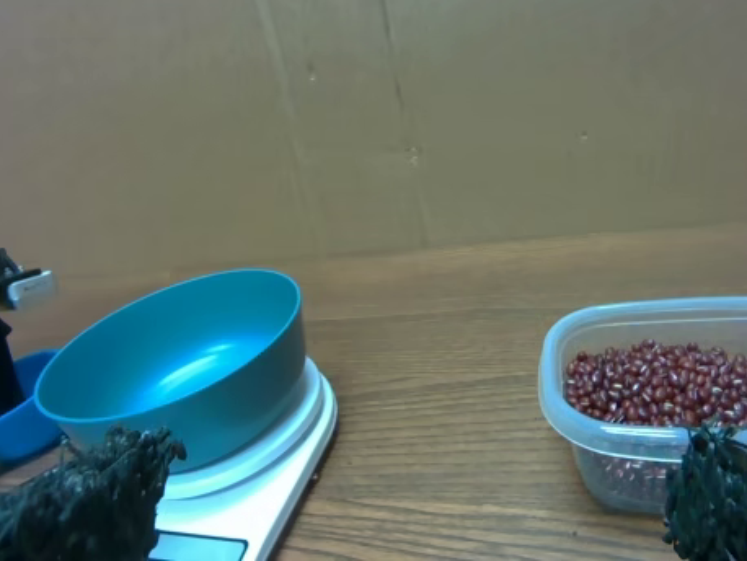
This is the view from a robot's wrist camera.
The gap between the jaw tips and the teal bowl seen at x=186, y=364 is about 36.9 centimetres.
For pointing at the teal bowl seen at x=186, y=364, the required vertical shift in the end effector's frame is down.
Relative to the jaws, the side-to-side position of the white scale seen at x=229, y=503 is 11.7 centimetres to the left.
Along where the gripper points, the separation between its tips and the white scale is 15.0 centimetres.
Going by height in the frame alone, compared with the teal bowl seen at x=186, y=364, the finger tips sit lower.
